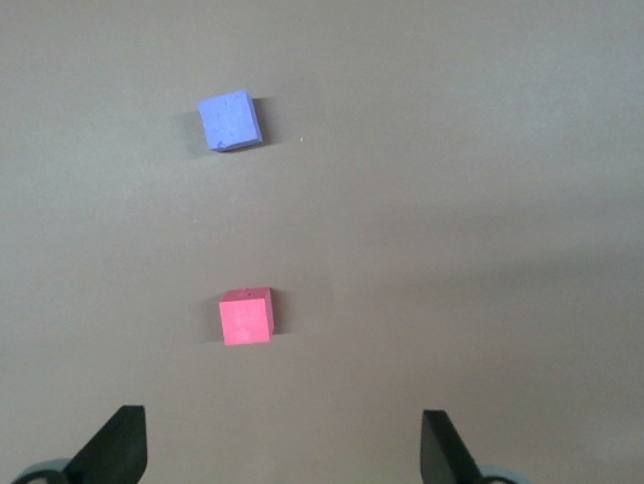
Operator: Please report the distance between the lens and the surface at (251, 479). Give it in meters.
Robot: 0.700 meters
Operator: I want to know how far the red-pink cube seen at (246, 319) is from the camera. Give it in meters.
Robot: 0.603 meters
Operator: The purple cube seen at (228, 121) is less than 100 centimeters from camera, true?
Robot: yes
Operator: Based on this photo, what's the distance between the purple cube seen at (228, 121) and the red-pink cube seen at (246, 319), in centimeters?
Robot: 24.9 centimeters
